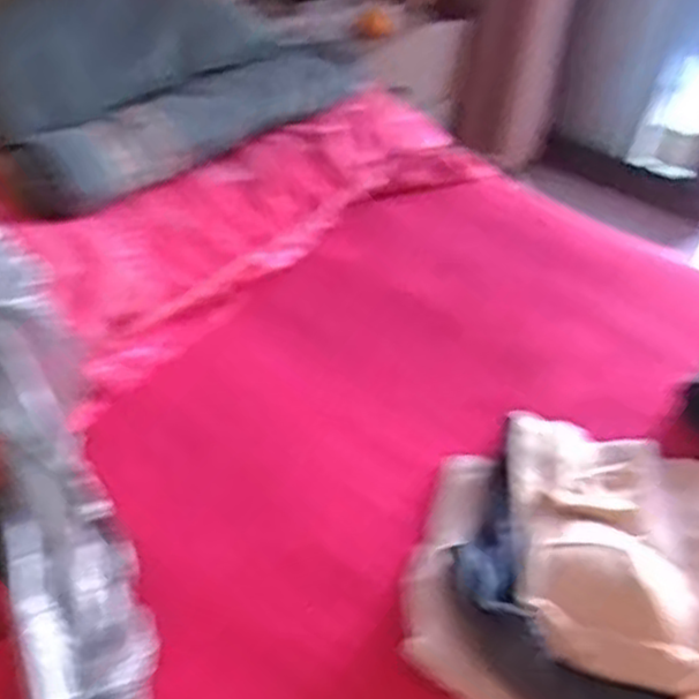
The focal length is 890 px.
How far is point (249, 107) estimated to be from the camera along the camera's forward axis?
98.5 centimetres

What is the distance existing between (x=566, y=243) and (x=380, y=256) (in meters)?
0.217

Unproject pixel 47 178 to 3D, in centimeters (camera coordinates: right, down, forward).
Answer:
(-28.1, -15.9, 83.0)

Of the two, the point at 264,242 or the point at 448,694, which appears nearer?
the point at 448,694

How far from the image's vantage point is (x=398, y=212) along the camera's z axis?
1.094m

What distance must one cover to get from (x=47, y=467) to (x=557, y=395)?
0.559m

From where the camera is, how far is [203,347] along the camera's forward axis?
0.840 m

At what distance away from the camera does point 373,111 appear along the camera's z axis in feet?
3.513

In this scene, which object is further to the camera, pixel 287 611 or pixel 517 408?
pixel 517 408

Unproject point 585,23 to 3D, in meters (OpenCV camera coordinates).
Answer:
(0.687, -0.950, 2.694)

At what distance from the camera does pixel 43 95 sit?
988mm

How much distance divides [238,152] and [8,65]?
0.905ft

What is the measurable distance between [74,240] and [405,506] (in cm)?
38.6

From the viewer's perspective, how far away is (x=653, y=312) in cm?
99.0

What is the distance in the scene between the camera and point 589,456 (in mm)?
780

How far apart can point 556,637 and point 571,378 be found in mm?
322

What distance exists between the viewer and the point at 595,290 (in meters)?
0.992

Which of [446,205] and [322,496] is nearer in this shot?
[322,496]

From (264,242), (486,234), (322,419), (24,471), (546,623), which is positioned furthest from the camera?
(486,234)

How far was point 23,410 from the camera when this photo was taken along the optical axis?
39.5 cm

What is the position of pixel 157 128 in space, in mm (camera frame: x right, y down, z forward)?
(-195, -223, 910)

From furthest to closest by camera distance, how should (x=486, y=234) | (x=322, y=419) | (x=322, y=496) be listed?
(x=486, y=234)
(x=322, y=419)
(x=322, y=496)

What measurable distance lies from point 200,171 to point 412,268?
0.820 feet
